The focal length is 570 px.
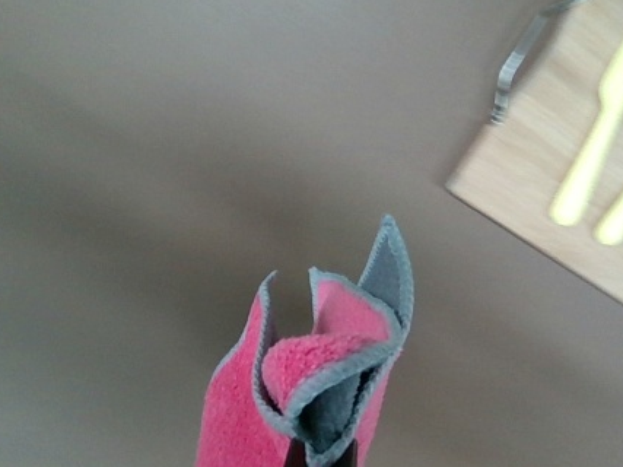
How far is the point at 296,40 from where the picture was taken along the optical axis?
1.314 feet

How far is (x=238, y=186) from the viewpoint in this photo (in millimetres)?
430

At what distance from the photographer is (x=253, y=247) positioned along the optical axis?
0.447 m

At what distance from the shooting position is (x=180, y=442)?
0.500 m

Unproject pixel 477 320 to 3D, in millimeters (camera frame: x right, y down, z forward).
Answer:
(146, 76, 483)

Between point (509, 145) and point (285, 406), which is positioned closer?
point (285, 406)

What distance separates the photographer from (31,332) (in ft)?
1.500

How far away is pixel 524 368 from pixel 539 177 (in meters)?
0.183

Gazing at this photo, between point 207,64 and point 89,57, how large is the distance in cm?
7.7

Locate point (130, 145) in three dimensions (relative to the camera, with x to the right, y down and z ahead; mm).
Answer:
(-128, -62, 416)

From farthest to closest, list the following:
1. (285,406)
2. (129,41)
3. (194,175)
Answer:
1. (194,175)
2. (129,41)
3. (285,406)

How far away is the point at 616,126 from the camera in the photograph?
0.426 meters

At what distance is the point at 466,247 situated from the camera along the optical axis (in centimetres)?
46.1

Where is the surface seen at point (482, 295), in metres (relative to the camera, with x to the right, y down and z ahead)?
(0.147, 0.053, 0.476)

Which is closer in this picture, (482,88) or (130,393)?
(482,88)

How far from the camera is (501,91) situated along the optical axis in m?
0.417

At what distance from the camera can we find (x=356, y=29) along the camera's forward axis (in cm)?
40.1

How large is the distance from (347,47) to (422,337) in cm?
24.7

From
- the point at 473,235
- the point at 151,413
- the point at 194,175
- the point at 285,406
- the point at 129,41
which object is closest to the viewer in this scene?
the point at 285,406

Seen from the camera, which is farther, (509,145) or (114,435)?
(114,435)

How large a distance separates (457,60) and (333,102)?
0.096 meters

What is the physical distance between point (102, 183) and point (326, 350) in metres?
0.325

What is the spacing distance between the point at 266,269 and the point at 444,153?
16.6 cm
